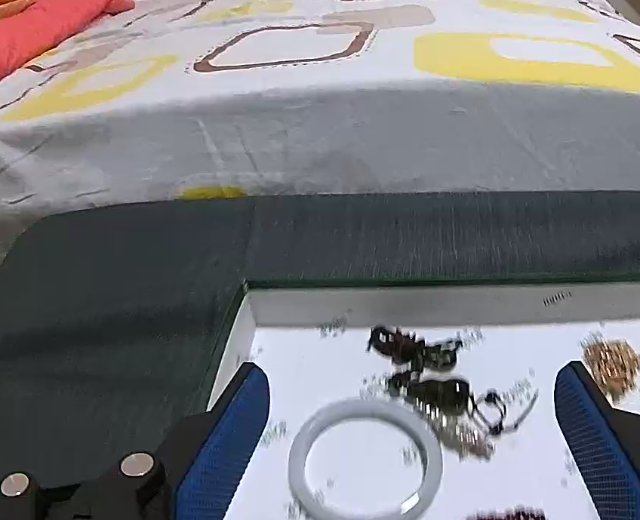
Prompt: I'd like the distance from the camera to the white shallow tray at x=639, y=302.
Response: Around 226 mm.

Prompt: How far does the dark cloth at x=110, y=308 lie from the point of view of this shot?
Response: 319 mm from the camera.

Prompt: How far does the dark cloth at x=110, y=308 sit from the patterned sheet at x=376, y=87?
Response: I'd say 281 mm.

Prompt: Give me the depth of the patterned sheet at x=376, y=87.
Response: 384 mm from the camera.

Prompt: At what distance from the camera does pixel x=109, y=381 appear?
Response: The depth is 260 mm.

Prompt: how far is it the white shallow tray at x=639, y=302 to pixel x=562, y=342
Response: It's about 56 mm.

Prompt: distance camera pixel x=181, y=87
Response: Around 465 mm.

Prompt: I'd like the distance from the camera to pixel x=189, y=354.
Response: Pixel x=189, y=354 sits about 274 mm away.

